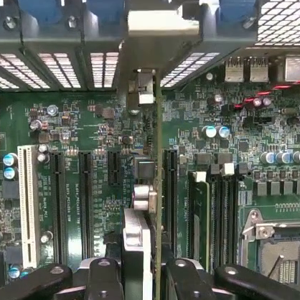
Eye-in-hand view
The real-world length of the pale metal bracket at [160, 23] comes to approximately 2.4 centimetres.
